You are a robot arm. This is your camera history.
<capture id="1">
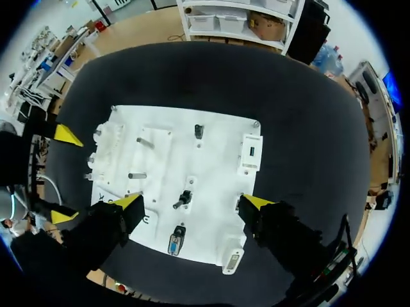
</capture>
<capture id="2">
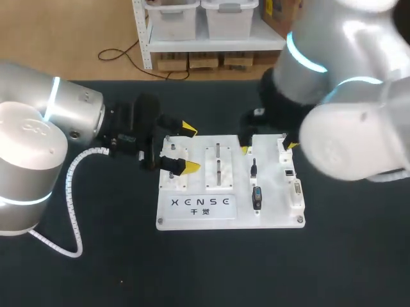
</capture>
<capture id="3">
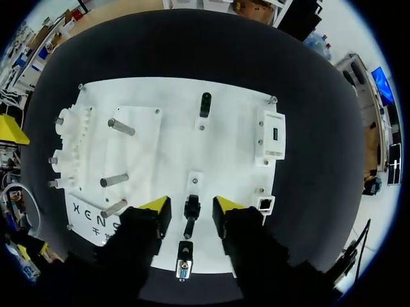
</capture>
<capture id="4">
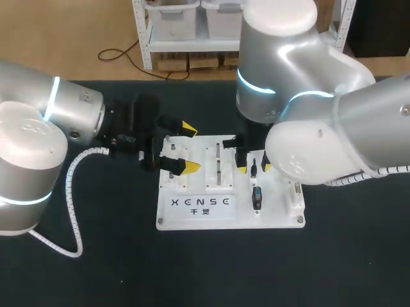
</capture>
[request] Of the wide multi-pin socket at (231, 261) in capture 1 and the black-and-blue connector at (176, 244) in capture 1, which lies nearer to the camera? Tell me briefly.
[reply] Closer: the wide multi-pin socket
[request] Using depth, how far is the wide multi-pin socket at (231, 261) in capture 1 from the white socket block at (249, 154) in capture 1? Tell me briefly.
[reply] It comes to 14.4 cm.
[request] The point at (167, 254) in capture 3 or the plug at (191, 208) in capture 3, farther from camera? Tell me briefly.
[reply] I'd go with the point at (167, 254) in capture 3.
